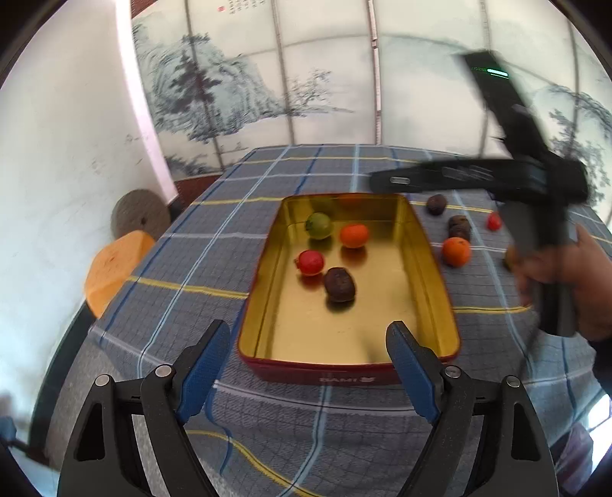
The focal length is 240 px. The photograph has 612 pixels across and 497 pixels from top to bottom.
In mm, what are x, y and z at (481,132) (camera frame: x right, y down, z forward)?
(760, -553, 699)

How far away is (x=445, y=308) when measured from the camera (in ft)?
0.573

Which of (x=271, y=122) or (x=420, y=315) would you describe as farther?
(x=271, y=122)

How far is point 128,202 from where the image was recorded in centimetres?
116.0

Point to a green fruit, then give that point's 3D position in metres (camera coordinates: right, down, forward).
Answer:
[319, 226], at (0.016, -0.043, 0.300)

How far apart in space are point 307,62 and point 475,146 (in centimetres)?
84.8

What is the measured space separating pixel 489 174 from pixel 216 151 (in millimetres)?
1510

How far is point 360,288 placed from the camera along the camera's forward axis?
0.255 meters

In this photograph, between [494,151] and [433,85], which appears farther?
[494,151]

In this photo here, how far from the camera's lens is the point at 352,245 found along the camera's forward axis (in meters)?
0.280

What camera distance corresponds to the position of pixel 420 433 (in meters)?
0.134

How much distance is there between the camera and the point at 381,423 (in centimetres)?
14.7

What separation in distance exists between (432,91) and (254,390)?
42.30 inches

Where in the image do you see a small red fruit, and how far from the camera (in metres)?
(311, 262), 0.257 metres

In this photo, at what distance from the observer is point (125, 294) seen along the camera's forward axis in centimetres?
28.3

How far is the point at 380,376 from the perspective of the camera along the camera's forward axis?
155mm

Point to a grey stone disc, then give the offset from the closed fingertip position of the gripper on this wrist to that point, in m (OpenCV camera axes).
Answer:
[140, 218], offset (-1.100, -0.308, 1.125)

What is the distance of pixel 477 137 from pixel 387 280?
977mm

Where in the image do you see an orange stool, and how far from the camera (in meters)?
(114,263), 0.618 meters

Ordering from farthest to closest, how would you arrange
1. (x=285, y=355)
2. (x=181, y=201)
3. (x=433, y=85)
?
(x=181, y=201), (x=433, y=85), (x=285, y=355)

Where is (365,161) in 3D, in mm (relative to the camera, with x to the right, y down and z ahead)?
(142, -235, 522)

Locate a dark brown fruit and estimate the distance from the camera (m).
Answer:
[339, 284], 0.232 m
